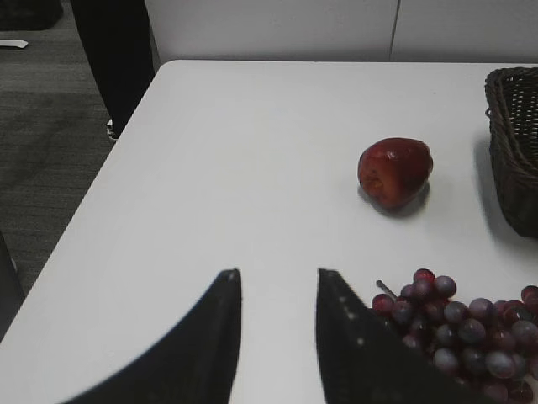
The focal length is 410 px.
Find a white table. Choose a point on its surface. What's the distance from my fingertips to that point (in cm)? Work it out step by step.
Where the fingertips would meet: at (278, 310), depth ≈ 12.0 cm
White table: at (253, 168), depth ≈ 49.6 cm
Forward = object depth - fingertip depth = 49.6 - 12.0 = 37.6 cm
Right of the fingertips ≈ -2.2 cm
Down from the fingertips ≈ -5.9 cm
Distance = √(forward² + right² + down²) = √(37.6² + (-2.2)² + (-5.9)²) = 38.1 cm
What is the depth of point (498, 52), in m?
0.622
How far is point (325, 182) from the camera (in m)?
0.472
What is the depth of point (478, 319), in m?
0.295
